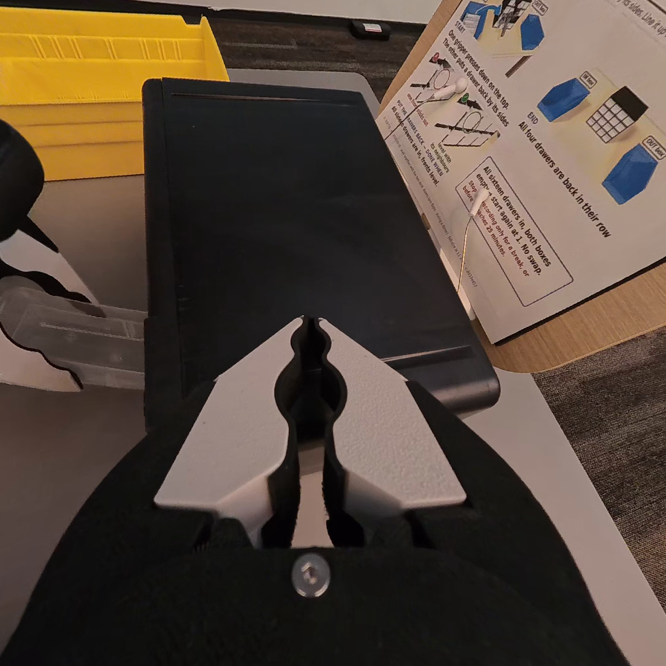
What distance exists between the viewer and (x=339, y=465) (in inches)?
2.77

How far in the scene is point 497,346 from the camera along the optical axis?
10.56 inches

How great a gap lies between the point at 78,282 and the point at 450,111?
0.34 meters

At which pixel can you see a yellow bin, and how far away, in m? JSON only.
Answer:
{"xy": [96, 77], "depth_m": 0.502}

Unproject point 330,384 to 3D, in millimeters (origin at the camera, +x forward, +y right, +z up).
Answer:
(102, -1, -17)

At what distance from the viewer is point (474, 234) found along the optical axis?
28.5 cm

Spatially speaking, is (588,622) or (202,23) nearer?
(588,622)

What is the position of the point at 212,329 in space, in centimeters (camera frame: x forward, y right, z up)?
(14.6, -5.6, 0.1)

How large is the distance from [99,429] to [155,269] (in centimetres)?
23.8

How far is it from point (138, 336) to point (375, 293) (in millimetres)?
206

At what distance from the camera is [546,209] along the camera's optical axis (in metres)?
0.24

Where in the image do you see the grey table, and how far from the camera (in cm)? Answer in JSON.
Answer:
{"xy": [32, 464], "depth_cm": 27.6}

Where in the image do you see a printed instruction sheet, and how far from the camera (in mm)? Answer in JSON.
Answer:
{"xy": [558, 107], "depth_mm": 242}

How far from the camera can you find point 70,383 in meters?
0.22

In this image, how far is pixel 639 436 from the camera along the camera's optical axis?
1.29 metres

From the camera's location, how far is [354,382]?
3.77 inches

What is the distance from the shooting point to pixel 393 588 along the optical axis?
4.7 cm

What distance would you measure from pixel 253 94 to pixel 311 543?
1.222 ft
